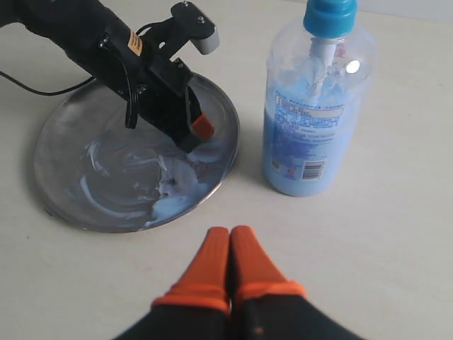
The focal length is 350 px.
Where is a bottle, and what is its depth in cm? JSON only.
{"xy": [311, 128], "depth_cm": 29.7}
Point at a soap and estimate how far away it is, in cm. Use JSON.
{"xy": [177, 202], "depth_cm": 40.7}
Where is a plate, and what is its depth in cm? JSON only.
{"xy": [64, 142], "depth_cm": 46.6}
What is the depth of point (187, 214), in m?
0.400
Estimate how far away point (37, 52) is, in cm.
57.8
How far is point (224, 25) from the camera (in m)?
0.592
